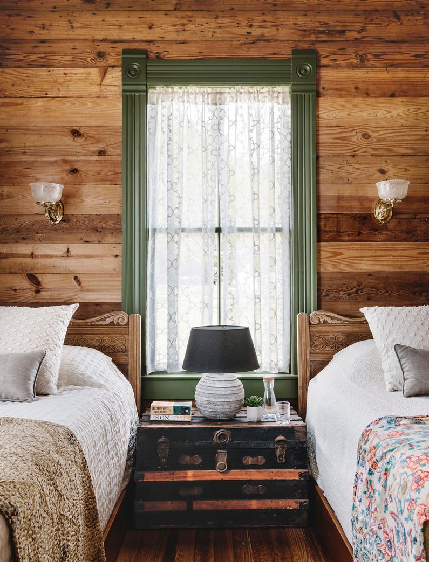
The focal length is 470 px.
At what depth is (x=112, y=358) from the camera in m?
2.63

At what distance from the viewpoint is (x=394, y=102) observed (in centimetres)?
276

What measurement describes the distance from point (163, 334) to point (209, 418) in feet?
2.06

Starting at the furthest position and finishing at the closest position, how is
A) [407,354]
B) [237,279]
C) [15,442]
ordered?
[237,279], [407,354], [15,442]

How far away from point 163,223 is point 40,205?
2.34ft

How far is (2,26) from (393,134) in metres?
2.36

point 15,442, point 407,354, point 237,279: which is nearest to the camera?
point 15,442

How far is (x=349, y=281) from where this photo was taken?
8.95 ft

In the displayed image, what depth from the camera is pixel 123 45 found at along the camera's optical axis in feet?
9.04

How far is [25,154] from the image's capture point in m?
2.74

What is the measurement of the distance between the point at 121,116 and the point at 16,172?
688mm

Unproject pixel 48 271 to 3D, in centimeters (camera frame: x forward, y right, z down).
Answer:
(272, -96, -5)

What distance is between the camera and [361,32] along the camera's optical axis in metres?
2.77

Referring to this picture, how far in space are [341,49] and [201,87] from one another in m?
0.84

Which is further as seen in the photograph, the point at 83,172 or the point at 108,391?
the point at 83,172

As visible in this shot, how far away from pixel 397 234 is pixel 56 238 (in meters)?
1.97

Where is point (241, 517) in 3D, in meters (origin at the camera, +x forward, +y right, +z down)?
(2.14, 0.12, 1.08)

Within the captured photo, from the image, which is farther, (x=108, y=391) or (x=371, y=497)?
(x=108, y=391)

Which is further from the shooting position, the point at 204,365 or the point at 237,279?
the point at 237,279

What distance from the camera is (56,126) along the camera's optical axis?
2740 mm

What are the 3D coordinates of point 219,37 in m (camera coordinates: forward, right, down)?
(2.76, 0.03, -1.42)

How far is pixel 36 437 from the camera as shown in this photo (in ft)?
4.52

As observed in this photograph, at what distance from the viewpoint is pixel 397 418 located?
1.59m
